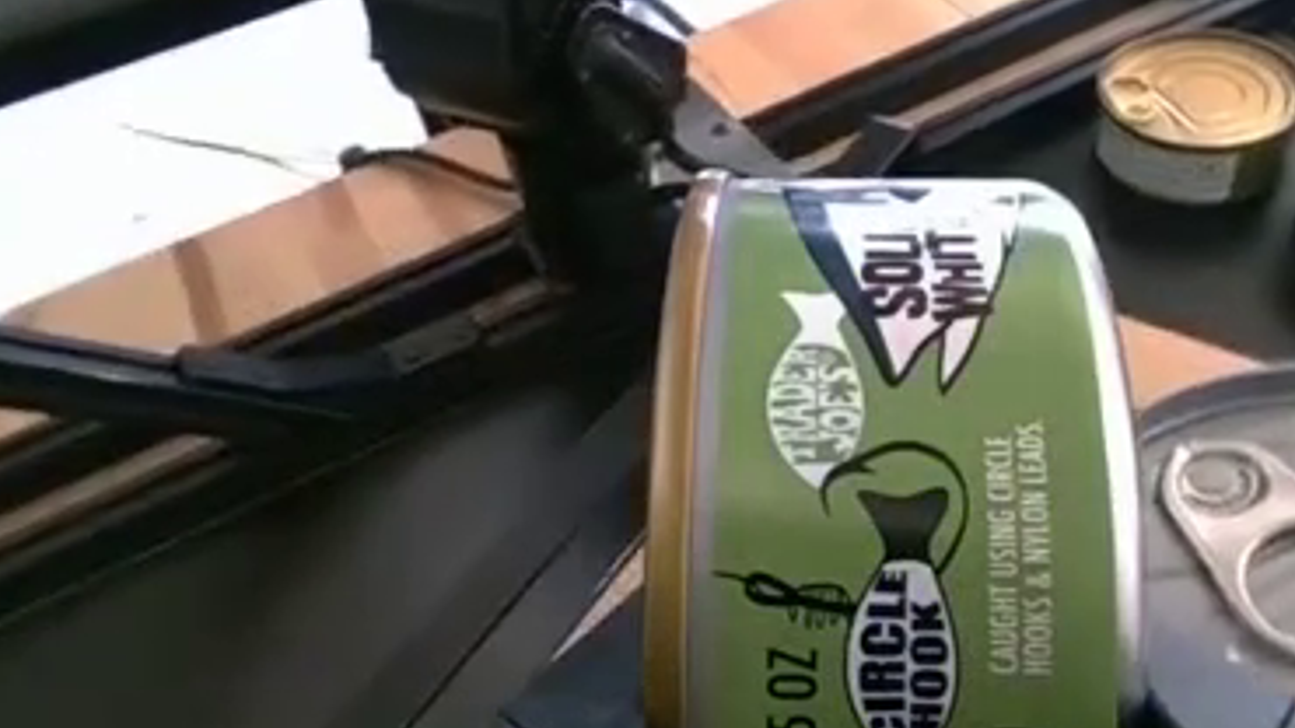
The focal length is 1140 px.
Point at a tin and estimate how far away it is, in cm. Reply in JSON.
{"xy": [894, 481], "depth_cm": 8.1}
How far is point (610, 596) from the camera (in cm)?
38.7
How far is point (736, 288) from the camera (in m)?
0.089
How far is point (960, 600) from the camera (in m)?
0.078
